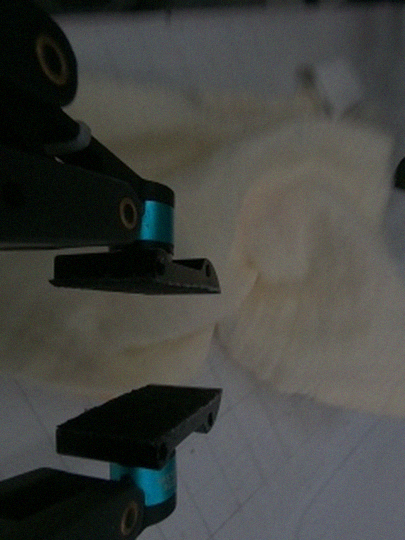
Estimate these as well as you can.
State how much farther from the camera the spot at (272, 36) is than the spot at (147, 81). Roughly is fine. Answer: 52 millimeters.
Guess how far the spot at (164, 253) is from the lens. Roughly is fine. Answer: 79 millimeters.
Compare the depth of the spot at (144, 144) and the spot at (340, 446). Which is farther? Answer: The spot at (340, 446).
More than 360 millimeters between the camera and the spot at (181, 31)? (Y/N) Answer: N.
